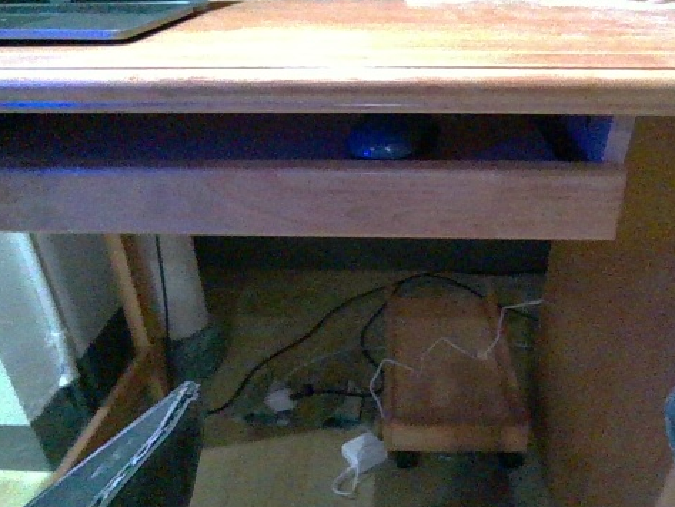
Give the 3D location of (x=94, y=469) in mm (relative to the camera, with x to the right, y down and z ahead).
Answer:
(-32, 29, 77)

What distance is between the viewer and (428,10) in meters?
0.586

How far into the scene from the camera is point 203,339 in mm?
1247

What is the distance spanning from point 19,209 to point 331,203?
0.212 metres

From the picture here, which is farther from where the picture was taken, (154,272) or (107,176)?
(154,272)

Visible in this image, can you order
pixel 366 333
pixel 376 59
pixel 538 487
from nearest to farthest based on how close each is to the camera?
pixel 376 59 < pixel 538 487 < pixel 366 333

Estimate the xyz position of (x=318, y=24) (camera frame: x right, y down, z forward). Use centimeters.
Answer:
(-1.6, -20.1, 51.2)

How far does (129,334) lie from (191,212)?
886 millimetres

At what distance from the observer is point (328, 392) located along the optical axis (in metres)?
1.193

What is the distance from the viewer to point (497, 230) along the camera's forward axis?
363mm

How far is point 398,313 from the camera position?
131.5cm

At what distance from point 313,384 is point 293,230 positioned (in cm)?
88.8

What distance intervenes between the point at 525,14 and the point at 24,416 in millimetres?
924

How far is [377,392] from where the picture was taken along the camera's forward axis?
1.171m

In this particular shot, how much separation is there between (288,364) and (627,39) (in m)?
1.017

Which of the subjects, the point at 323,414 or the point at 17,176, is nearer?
the point at 17,176

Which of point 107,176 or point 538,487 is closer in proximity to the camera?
point 107,176

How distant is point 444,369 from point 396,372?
0.099 meters

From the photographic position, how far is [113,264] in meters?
1.098

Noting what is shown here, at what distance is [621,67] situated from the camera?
32.3cm

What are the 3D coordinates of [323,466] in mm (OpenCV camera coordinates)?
(-26, 390, 1030)

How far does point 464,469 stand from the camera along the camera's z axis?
98.8 cm

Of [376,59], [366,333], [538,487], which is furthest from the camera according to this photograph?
[366,333]
